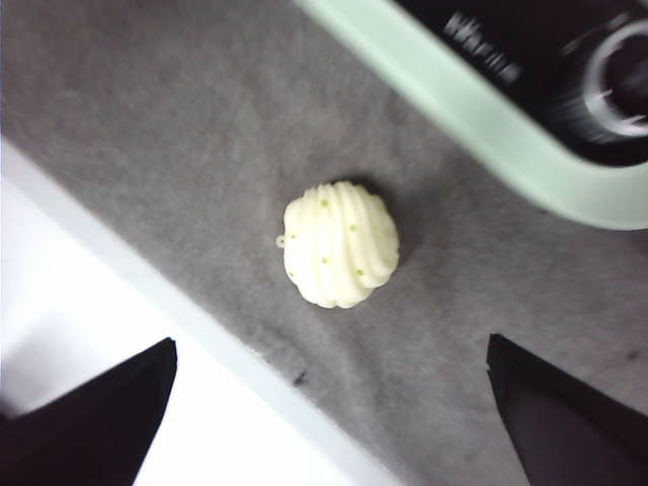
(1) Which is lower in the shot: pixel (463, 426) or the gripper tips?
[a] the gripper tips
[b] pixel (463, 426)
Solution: [b]
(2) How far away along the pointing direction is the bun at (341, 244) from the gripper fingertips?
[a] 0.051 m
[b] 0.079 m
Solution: [b]
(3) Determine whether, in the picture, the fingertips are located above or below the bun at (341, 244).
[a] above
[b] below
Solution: [b]
